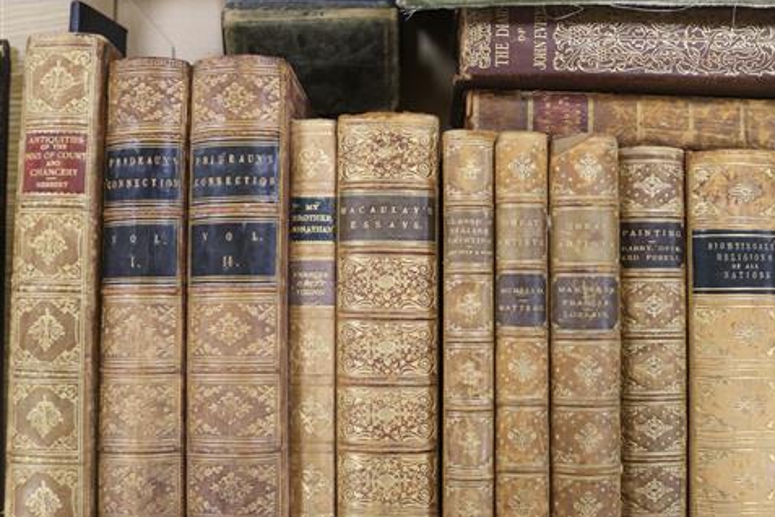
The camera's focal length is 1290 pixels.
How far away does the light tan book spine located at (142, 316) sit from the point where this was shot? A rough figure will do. The camera sees the light tan book spine located at (142, 316) at a depth of 0.57 meters.
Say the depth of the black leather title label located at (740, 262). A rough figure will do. In this image, the depth of the black leather title label located at (740, 262) is roughly 0.58 meters.
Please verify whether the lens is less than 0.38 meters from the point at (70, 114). No
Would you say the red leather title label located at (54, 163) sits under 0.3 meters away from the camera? No
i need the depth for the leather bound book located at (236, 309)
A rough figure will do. Relative to the camera, the leather bound book located at (236, 309) sits at a depth of 0.56 meters.
